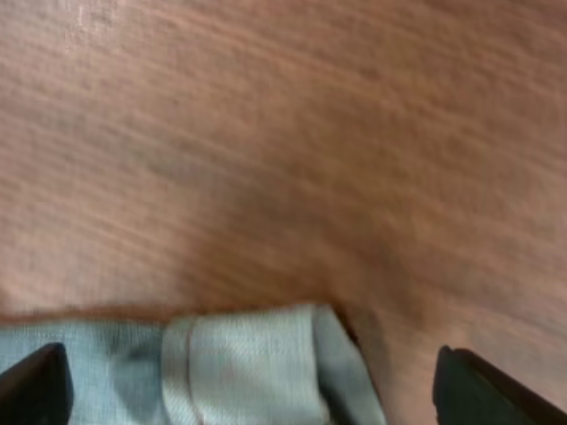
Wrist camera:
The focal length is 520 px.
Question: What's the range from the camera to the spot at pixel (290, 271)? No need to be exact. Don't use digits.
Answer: eleven centimetres

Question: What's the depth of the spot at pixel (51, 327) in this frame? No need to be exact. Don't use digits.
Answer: twelve centimetres

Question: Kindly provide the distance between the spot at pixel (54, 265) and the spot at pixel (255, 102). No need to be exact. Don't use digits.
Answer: six centimetres

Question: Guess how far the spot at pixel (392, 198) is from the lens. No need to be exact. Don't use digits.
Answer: eleven centimetres

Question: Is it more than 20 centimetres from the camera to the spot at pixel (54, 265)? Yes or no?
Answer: no

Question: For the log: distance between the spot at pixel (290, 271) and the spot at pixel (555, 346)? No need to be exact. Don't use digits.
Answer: six centimetres

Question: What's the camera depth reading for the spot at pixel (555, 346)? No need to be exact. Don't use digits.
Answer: eleven centimetres

